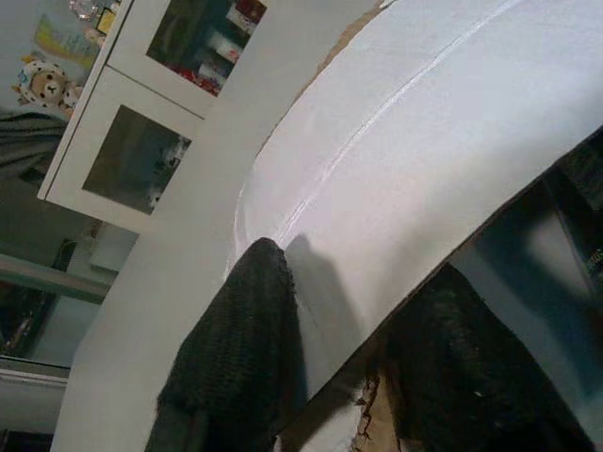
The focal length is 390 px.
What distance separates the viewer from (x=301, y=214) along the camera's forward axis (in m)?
0.112

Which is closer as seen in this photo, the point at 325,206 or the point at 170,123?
the point at 325,206

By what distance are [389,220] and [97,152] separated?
0.913 metres

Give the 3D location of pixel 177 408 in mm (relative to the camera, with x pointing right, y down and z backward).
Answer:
(-19, 27, -57)

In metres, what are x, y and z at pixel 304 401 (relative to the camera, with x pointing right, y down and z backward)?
(0.000, 0.035, -0.078)

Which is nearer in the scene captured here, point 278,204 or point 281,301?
point 281,301

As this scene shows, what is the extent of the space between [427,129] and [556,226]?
49 millimetres

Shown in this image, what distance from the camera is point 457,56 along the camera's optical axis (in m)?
0.090

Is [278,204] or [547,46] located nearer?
[547,46]

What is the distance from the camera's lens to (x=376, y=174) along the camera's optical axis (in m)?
0.090

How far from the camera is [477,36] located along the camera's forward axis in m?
0.088

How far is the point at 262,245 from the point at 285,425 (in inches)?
1.61

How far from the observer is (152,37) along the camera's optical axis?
78.1 centimetres

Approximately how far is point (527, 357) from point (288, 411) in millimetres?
46

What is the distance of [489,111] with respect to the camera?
0.240ft

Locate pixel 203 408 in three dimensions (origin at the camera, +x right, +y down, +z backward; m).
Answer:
(-0.015, 0.026, -0.056)

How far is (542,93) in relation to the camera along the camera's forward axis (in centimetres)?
6.7

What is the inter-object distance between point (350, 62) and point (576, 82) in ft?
0.282

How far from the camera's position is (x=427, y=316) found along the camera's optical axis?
0.068 m

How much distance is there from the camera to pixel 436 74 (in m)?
0.092

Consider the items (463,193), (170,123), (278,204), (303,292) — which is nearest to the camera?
(463,193)

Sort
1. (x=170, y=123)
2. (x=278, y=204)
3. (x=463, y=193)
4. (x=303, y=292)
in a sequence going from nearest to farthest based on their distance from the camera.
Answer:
(x=463, y=193)
(x=303, y=292)
(x=278, y=204)
(x=170, y=123)

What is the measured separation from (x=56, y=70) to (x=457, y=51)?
1.292 meters
